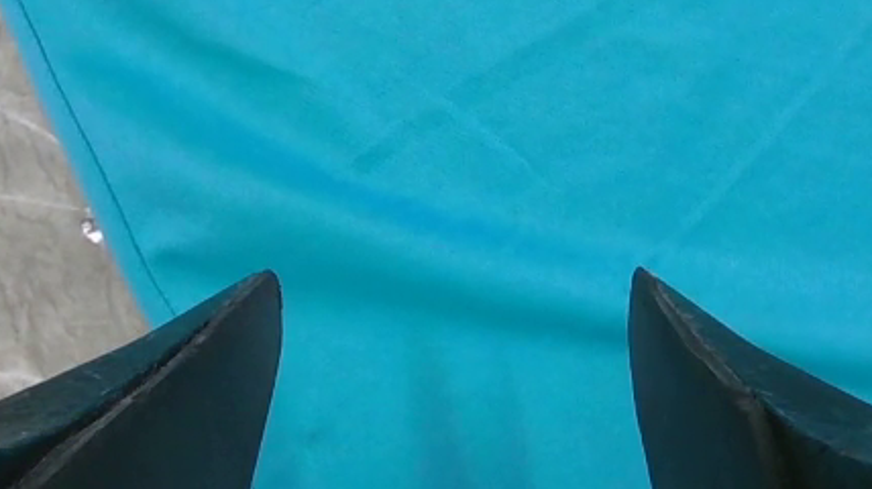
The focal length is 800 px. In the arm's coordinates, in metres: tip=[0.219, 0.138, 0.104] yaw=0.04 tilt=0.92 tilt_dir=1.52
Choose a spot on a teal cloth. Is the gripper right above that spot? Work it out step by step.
Teal cloth: at (451, 17)
Where the gripper would land: (428, 269)
Error right in the picture ≈ 0.007 m
Error up in the picture ≈ 0.077 m
Picture right, in the arm's axes = (cos(yaw), sin(yaw)) = (cos(0.04), sin(0.04)) = (0.999, 0.040)
Picture up, in the arm's axes = (-sin(yaw), cos(yaw)) = (-0.040, 0.999)
Move = error right · picture right + error up · picture up = 0.007 · (0.999, 0.040) + 0.077 · (-0.040, 0.999) = (0.004, 0.077) m
New position = tip + move = (0.219, 0.138) + (0.004, 0.077) = (0.223, 0.215) m
Length of the move = √(0.004² + 0.077²) = 0.077 m
Lined up (within 0.02 m)? 0.077 ≥ 0.02, so no
